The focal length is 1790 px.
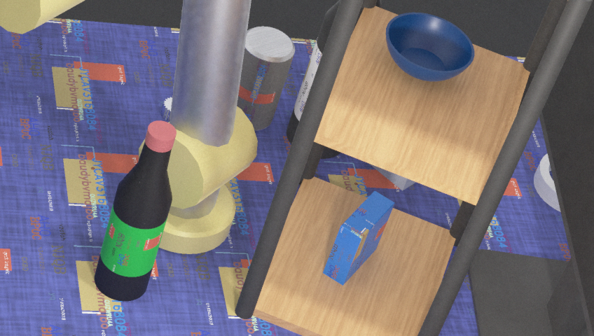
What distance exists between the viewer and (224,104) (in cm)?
194.8

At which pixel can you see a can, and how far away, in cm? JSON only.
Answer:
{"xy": [264, 73], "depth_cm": 217.1}

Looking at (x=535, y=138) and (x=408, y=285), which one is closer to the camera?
(x=408, y=285)

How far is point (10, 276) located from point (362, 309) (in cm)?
40.0

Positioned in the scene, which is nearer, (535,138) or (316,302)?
(316,302)

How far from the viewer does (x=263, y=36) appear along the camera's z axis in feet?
7.167

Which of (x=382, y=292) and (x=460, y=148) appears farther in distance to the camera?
(x=382, y=292)

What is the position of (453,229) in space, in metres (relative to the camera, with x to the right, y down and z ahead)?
(0.190, 0.074, 2.167)

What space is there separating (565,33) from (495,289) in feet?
1.774

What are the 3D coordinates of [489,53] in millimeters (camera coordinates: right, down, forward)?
(215, -128, 2001)

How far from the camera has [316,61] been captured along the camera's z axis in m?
2.155

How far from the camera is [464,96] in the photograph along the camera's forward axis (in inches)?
76.06

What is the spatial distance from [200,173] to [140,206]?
0.343 ft

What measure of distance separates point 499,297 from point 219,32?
0.497 metres

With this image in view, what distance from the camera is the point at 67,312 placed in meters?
1.943

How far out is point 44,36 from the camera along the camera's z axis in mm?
2272

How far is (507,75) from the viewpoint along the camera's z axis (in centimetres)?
198.0

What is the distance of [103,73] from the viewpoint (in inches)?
88.52

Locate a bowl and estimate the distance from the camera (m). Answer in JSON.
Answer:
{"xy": [428, 46], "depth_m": 1.970}
